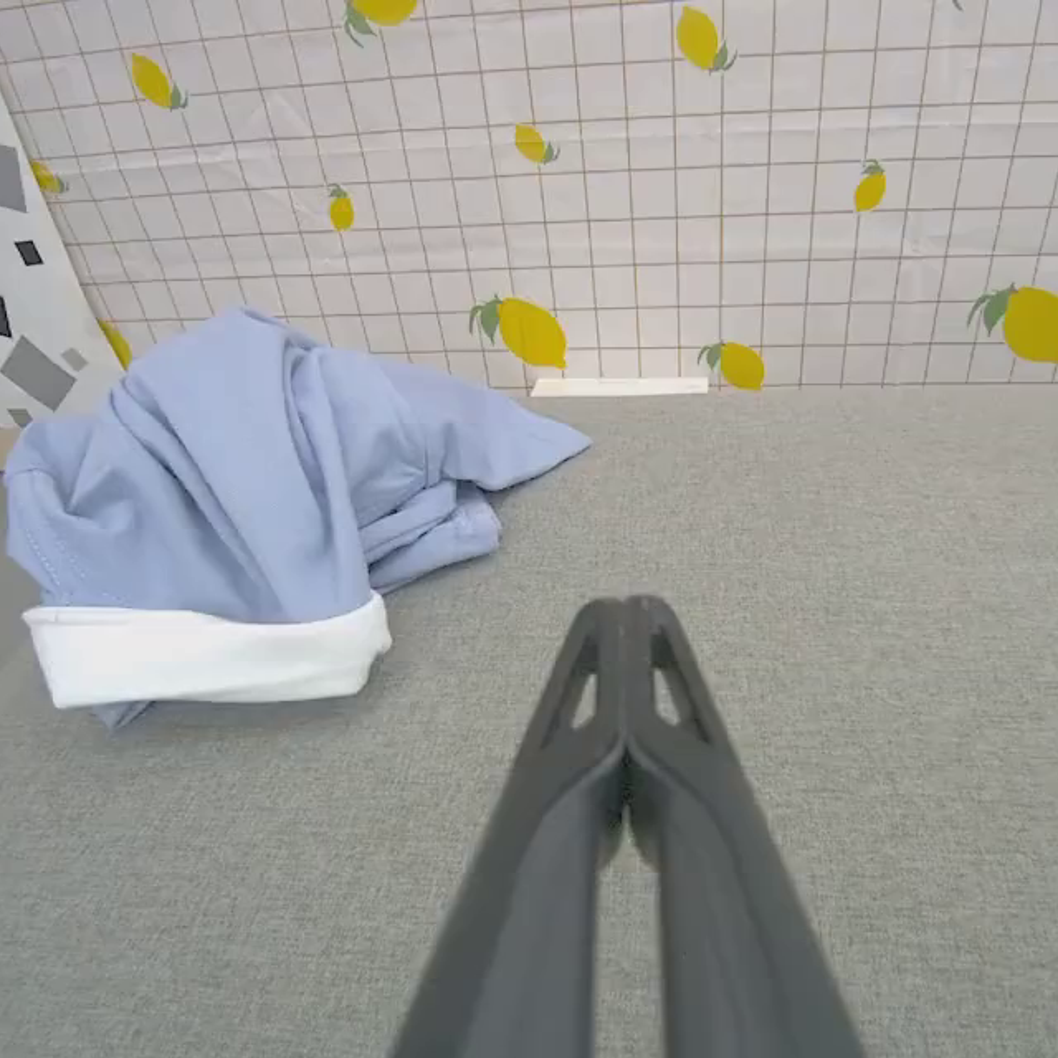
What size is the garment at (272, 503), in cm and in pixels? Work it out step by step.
Actual size ≈ 22.8 cm
Endpoints: (8, 539), (552, 467)
Size in pixels = √((552 − 8)² + (539 − 467)²) = 549 px
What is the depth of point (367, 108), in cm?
85.1
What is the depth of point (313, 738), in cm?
28.4
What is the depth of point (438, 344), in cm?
100.9
